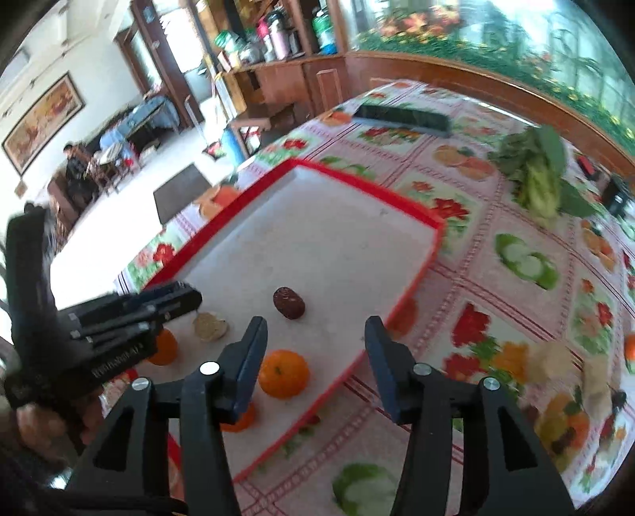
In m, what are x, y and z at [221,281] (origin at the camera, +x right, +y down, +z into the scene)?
(-0.094, 0.020, 0.232)

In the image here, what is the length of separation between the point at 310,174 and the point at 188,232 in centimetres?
16.9

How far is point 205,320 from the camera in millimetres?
182

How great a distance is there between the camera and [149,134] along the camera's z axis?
2.855 m

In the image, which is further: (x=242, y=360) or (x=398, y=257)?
(x=398, y=257)

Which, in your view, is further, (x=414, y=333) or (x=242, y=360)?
(x=414, y=333)

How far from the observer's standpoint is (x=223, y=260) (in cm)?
24.6

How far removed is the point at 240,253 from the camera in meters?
0.247

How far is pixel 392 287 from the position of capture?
0.193 meters

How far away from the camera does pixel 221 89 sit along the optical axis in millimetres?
1519

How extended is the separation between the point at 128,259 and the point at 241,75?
1710 millimetres

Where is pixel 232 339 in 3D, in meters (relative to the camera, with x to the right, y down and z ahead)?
(-0.071, 0.067, 0.195)

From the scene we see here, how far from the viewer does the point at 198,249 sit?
247 millimetres

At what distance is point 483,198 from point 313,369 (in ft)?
0.837

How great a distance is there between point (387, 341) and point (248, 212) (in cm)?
22.9

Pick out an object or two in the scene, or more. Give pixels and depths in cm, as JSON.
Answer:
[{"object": "reddish date", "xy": [289, 303], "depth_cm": 18.8}, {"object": "red-rimmed tray", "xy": [421, 216], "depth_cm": 20.4}, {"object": "orange", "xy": [283, 373], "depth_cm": 14.5}, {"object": "dark flat case", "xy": [401, 115], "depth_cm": 33.6}]

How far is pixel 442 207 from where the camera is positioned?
231 millimetres

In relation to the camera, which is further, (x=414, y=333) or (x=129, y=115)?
(x=129, y=115)
